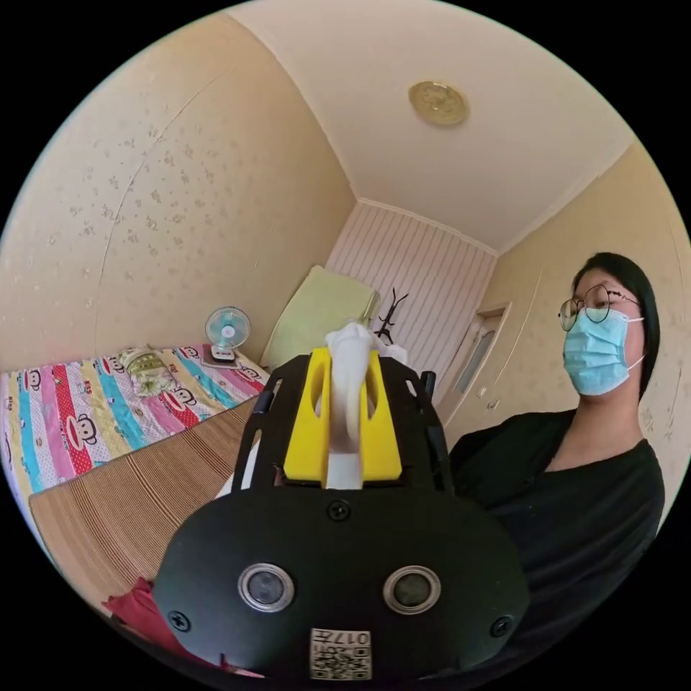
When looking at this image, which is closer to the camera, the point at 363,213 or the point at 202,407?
the point at 202,407

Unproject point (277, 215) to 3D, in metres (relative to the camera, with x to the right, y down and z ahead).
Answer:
(-0.797, -1.519, 1.855)

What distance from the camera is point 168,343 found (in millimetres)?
1355

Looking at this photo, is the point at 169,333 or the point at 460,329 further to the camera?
the point at 460,329

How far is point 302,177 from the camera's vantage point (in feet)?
5.982

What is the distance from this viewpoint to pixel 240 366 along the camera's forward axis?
179.2cm

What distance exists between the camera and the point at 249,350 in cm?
247.2

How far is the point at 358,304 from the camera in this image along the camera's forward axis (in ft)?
9.005

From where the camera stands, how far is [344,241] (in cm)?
312.6

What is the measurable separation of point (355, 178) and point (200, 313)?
115.48 inches

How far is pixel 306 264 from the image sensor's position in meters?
2.774

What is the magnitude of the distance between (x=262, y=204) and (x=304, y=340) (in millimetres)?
1808

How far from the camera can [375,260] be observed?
9.955ft

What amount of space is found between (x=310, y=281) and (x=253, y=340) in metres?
1.197

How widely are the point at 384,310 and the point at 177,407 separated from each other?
279.6cm

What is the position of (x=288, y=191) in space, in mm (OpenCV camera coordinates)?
(-689, -1810, 1788)

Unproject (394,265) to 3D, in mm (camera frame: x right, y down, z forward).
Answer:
(703, -1384, 2978)

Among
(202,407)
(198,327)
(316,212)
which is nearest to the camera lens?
(202,407)

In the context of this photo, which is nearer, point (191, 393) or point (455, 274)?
point (191, 393)

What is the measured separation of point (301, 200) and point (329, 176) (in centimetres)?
67.8

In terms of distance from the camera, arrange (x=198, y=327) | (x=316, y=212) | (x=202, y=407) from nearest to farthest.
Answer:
(x=202, y=407)
(x=198, y=327)
(x=316, y=212)

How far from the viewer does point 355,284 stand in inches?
109.69

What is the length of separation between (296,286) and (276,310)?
0.469m
